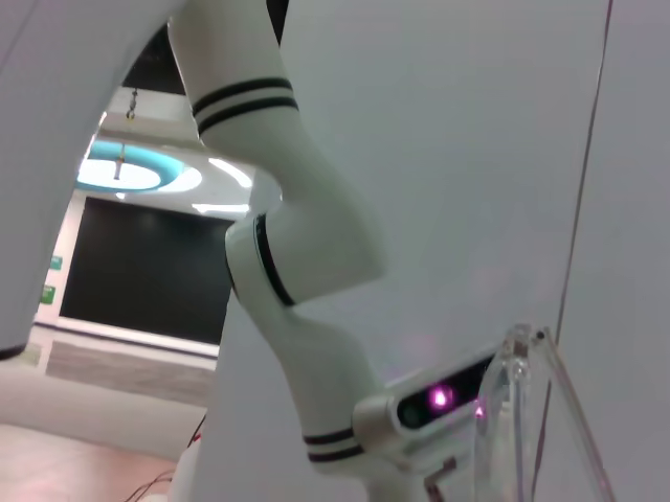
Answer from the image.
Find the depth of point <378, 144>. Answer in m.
0.75 m.
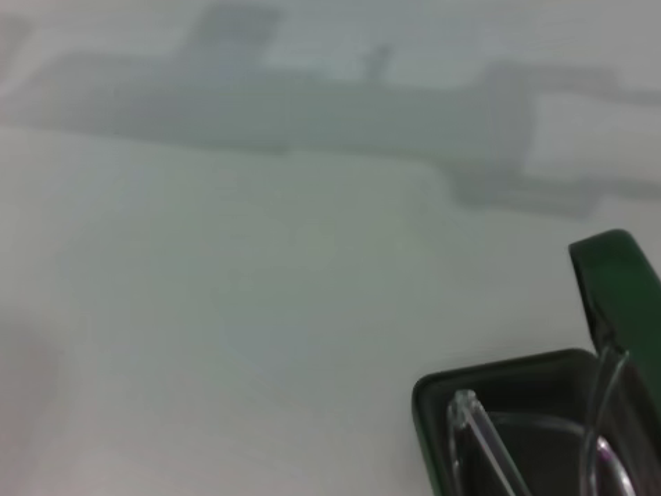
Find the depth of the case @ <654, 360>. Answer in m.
0.22 m.
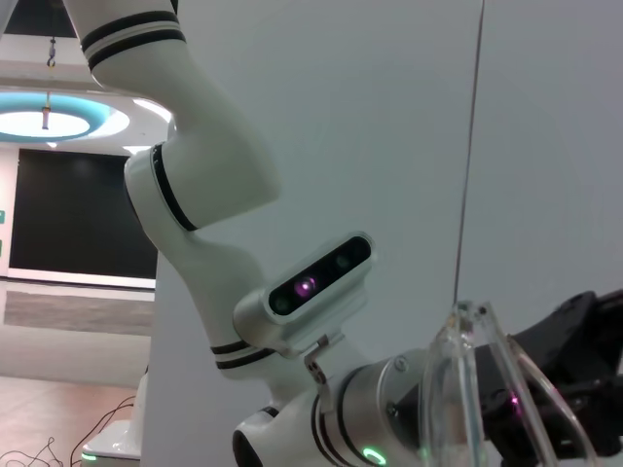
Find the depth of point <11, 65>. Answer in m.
3.17 m.
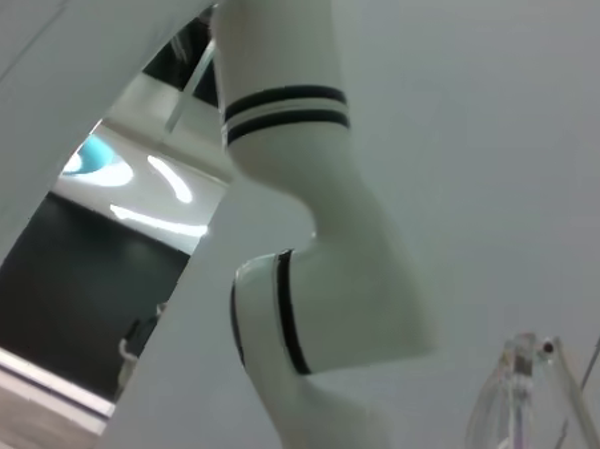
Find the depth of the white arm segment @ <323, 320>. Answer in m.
0.39 m.
